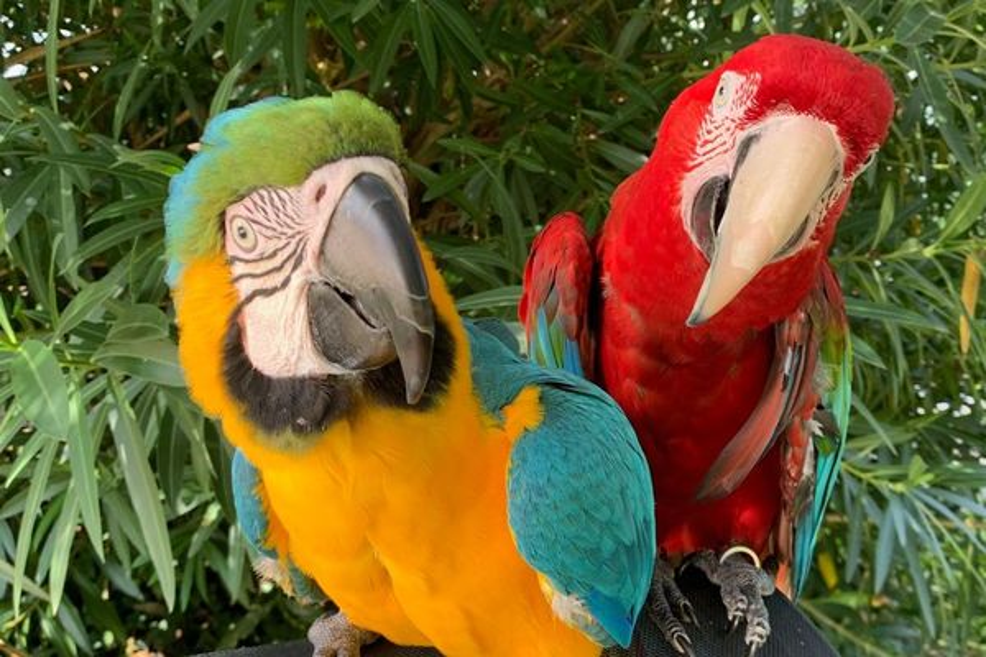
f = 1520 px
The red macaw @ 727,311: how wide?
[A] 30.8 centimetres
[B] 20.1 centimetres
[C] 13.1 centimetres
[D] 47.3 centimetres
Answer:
B
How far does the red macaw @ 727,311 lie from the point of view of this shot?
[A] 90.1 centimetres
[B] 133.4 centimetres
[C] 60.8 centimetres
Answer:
A
